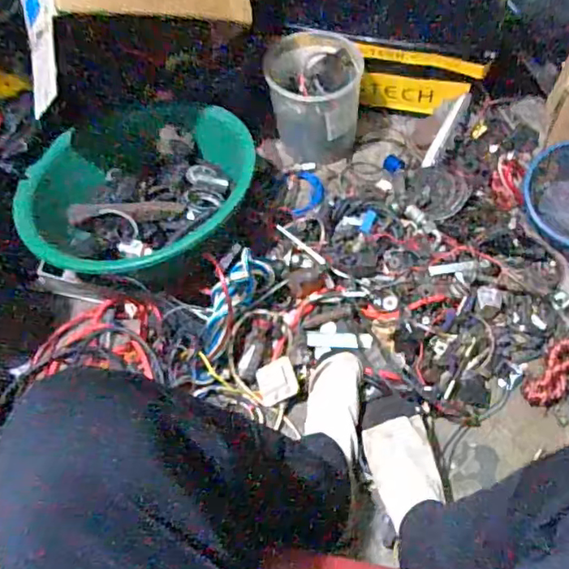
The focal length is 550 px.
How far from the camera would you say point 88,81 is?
35.53 inches

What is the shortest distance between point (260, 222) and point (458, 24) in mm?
490

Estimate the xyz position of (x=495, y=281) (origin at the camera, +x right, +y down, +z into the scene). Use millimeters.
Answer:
(336, -5, 843)

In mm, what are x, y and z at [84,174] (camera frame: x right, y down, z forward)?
(-308, -172, 922)

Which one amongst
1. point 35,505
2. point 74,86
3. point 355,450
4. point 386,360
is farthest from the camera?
point 74,86

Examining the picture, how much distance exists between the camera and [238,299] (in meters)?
0.798

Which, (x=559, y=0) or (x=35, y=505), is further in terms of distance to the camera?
(x=559, y=0)

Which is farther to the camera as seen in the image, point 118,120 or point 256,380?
point 118,120

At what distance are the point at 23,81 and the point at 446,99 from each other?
0.730 metres

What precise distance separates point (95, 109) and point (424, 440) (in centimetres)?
70.9

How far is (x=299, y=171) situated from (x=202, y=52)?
25.2 centimetres

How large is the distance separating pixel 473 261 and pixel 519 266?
80 millimetres

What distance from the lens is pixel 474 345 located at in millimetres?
799

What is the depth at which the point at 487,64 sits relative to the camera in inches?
38.30

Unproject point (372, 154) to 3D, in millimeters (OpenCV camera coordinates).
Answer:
(173, -249, 1062)

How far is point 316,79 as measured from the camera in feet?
3.179

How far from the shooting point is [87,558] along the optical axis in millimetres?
400

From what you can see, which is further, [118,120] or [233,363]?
[118,120]

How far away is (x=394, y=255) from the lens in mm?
899

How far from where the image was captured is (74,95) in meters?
0.904

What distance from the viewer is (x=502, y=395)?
2.567 ft

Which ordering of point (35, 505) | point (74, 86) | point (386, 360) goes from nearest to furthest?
point (35, 505)
point (386, 360)
point (74, 86)

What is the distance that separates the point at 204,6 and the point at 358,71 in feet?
0.849
